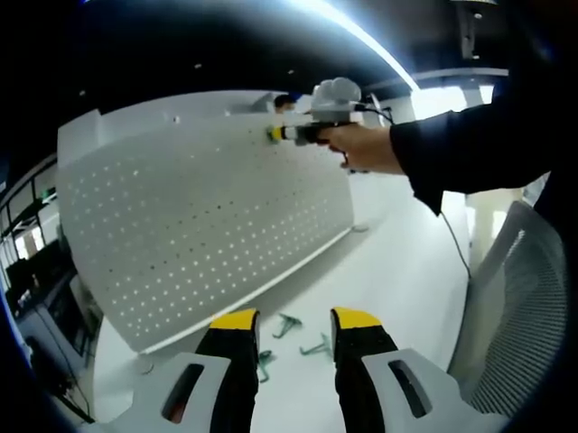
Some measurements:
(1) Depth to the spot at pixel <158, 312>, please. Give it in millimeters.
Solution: Around 251 millimetres.
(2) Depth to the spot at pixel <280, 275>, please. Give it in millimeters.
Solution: Around 435 millimetres.
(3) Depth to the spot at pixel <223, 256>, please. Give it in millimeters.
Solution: Around 339 millimetres.
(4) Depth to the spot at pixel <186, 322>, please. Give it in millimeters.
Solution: Around 287 millimetres.
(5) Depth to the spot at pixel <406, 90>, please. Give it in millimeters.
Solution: Around 3604 millimetres.
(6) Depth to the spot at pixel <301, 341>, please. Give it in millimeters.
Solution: Around 251 millimetres.
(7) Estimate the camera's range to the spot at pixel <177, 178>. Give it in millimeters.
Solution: Around 271 millimetres.
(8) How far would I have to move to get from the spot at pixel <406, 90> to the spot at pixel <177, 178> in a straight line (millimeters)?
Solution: Around 5824 millimetres.
